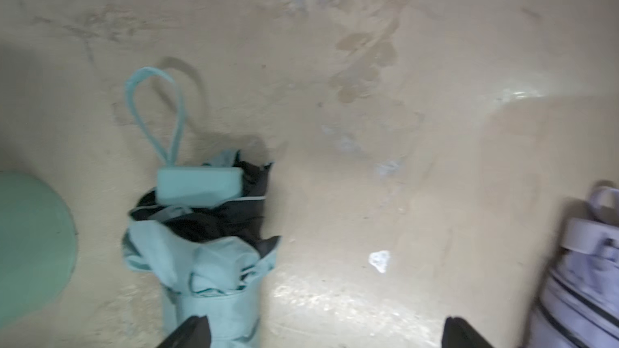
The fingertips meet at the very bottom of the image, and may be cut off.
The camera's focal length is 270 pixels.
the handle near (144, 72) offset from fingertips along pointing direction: 15.3 cm.
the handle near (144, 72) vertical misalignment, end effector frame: 6.1 cm up.
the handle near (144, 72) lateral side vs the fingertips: Left.
